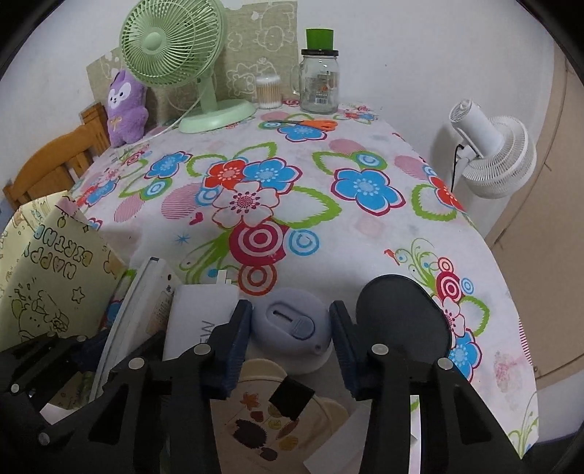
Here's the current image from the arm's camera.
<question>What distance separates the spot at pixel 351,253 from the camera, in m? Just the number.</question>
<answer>0.177</answer>
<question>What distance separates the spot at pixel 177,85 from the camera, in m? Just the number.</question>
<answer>0.284</answer>
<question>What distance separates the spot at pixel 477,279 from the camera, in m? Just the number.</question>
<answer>0.152</answer>
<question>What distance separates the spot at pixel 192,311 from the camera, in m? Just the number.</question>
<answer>0.123</answer>
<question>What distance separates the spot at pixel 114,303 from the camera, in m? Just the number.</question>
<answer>0.153</answer>
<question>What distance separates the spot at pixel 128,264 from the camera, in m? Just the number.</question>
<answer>0.178</answer>
